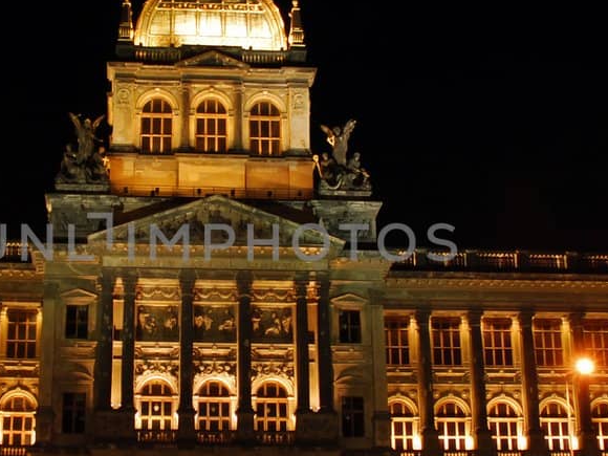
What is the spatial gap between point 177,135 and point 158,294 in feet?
36.0

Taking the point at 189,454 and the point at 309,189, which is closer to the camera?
the point at 189,454

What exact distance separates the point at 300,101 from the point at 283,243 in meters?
11.5

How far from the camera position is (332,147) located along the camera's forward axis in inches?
2768

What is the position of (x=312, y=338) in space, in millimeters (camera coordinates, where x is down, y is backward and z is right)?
(5338, -64336, 402)

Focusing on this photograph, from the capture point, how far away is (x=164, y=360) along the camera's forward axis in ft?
210

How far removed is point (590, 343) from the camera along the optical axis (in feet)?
234

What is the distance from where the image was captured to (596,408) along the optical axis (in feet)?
230

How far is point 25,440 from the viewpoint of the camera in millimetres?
65671

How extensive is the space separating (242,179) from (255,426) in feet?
47.8

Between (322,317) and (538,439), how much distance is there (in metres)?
13.3

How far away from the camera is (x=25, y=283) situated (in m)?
68.0

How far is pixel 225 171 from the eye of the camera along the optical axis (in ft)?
234

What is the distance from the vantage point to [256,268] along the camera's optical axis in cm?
6517

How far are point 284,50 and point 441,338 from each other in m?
18.5

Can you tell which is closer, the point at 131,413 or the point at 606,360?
the point at 131,413

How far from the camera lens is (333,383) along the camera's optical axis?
6417 cm

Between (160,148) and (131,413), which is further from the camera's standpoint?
(160,148)

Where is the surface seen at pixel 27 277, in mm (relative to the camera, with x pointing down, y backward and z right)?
(2563, -68021, -14355)

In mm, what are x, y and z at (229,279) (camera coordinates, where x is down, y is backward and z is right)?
(2544, -65383, -3726)

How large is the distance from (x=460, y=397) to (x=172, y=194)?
18.4 m
